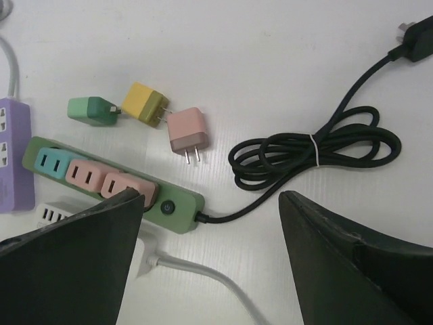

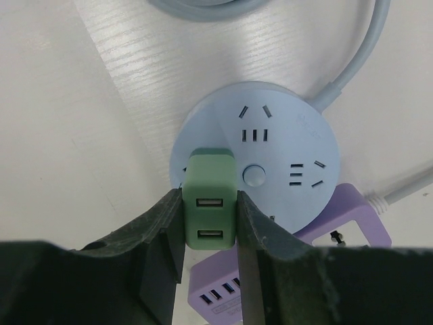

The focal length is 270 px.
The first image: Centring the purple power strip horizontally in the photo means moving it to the right.
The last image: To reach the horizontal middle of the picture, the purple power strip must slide left.
